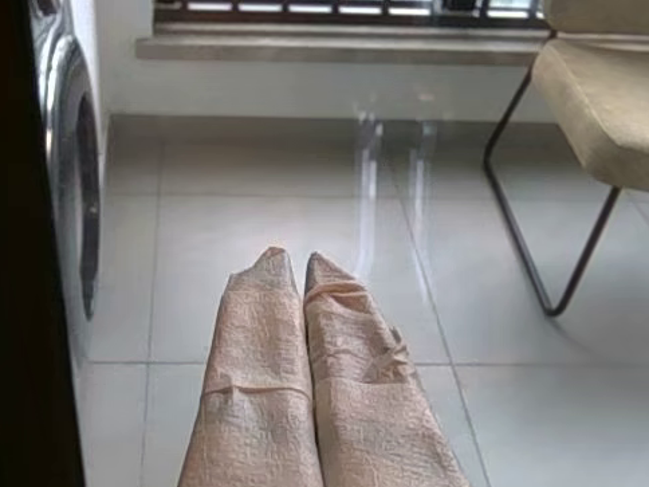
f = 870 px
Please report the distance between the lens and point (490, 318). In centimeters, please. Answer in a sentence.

Relative to the camera, point (490, 318) sits at a depth of 171.1 cm.

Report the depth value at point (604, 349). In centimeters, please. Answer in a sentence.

Point (604, 349) appears at a camera distance of 167.5 cm.

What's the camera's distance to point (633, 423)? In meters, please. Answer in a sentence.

The z-distance from the camera to point (633, 423) is 1.552 m.

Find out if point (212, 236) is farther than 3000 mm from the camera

No

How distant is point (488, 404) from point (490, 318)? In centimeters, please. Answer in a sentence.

The real-world distance between point (490, 318) and point (488, 404) is approximately 21.0 cm.

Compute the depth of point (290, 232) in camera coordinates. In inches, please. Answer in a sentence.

The camera is separated from point (290, 232) by 72.5 in.

